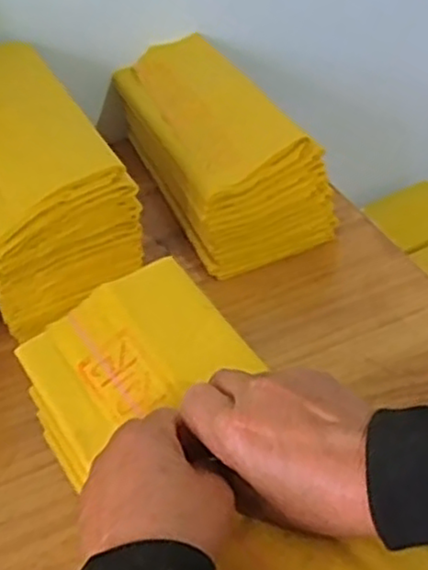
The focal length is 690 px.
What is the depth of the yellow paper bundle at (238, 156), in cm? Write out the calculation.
Opposite edges: (165, 43), (292, 256)
Actual size ≈ 26.6 cm
Size in the image = √((292 - 165)² + (256 - 43)²) = 248 px
Depth = focal length × actual size / size in the image = 690 × 26.6 / 248 = 74.0 cm
